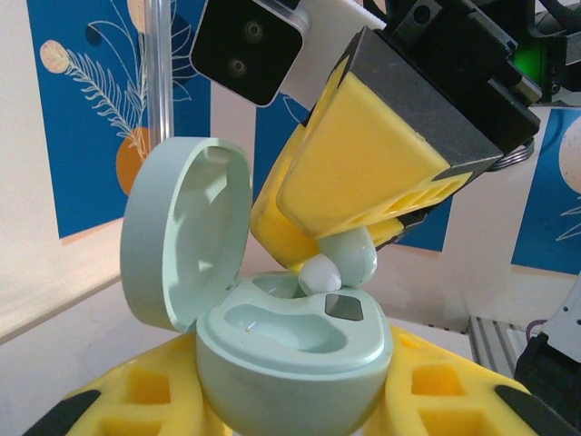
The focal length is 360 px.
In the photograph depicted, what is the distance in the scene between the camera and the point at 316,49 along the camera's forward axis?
158 millimetres

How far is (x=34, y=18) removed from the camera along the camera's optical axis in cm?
54.7

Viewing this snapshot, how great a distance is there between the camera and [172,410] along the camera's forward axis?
62mm

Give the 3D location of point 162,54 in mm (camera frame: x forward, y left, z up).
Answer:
(780, 283, 355)

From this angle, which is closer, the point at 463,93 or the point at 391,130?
the point at 391,130

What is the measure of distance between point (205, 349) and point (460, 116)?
0.098m

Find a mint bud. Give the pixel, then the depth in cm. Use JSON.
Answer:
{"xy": [349, 254], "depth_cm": 9.3}

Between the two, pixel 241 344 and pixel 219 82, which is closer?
pixel 241 344

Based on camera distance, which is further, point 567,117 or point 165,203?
point 567,117

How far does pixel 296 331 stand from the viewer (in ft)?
0.265

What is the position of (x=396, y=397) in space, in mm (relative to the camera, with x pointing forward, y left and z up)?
(64, -19, -33)

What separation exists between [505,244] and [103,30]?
857 millimetres

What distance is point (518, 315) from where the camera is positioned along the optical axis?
0.694m

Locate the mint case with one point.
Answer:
[295, 350]

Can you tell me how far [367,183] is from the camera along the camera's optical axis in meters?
0.086

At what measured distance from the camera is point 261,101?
16.5 centimetres

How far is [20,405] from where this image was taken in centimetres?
44.6

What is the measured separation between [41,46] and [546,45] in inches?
26.56

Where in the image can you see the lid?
[181, 227]

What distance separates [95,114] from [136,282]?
0.723 meters
